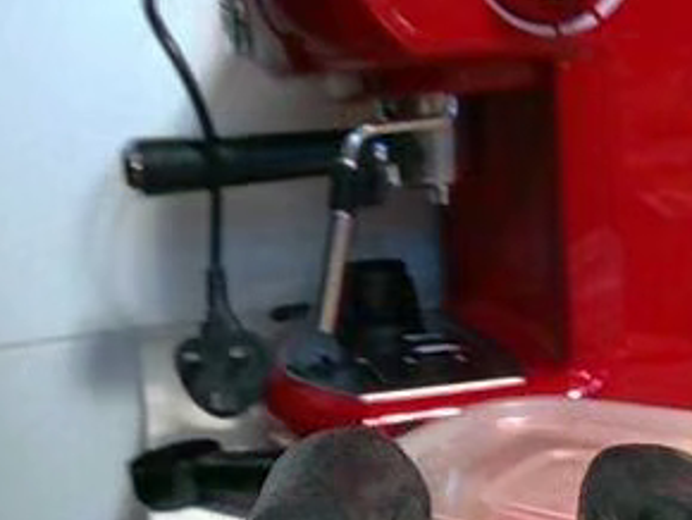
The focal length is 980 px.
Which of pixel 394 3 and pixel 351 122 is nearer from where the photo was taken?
pixel 394 3

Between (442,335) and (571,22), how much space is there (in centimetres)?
20.3

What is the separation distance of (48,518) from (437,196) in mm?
329

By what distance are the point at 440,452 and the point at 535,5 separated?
205mm

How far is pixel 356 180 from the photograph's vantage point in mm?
444

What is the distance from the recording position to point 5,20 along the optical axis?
0.58 metres

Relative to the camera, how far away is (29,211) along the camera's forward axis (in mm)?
597

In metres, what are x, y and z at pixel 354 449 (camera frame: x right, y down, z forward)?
(0.001, 0.019, 0.098)

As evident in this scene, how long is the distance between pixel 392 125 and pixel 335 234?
57 millimetres

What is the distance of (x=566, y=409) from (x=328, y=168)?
212mm

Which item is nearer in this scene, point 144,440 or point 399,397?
point 399,397

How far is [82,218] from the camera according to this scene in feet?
1.98

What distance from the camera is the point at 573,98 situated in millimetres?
437

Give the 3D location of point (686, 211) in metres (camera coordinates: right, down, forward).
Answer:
(0.160, -0.023, 0.452)

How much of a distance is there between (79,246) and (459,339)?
238 mm

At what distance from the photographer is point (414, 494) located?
9.5 cm

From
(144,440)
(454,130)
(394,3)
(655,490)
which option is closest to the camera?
(655,490)

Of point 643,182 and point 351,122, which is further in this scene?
point 351,122

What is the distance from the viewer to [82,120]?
59.9 cm

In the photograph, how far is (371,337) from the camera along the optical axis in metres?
0.55

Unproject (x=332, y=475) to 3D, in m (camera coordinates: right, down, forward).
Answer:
(-0.001, 0.020, 0.088)

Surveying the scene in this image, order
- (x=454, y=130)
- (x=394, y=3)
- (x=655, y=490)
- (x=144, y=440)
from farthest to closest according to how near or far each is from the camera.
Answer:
(x=144, y=440), (x=454, y=130), (x=394, y=3), (x=655, y=490)

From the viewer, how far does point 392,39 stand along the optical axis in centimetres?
41.6
